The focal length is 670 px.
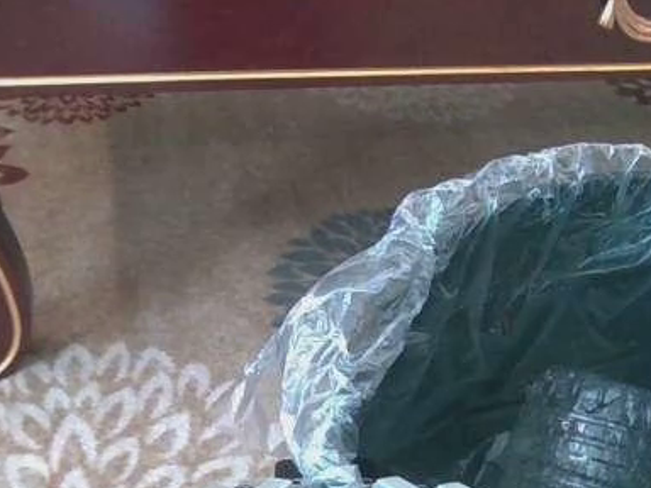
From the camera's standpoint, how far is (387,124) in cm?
117.9

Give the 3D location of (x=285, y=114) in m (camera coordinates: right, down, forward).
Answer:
(-0.068, -0.217, 1.168)

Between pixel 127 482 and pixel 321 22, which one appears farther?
pixel 127 482

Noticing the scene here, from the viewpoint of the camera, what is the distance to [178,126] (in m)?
1.10

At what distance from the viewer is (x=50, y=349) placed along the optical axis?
2.272ft

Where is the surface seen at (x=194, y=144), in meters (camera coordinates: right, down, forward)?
(-0.204, -0.152, 1.055)

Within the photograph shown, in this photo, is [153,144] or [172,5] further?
[153,144]

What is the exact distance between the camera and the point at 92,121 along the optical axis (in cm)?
108.1

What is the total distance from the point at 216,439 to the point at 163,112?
26.13 inches

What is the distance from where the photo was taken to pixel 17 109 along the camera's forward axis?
1.08m

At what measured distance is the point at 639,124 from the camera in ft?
4.20

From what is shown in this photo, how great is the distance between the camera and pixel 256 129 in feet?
3.66

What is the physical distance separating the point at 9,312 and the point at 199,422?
0.684 ft

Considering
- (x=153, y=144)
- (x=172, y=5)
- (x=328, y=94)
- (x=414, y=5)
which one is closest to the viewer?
(x=172, y=5)

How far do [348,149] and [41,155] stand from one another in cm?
46.9

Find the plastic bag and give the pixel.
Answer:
(329, 360)

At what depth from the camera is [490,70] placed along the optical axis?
58.7cm

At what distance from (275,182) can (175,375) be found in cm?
39.3
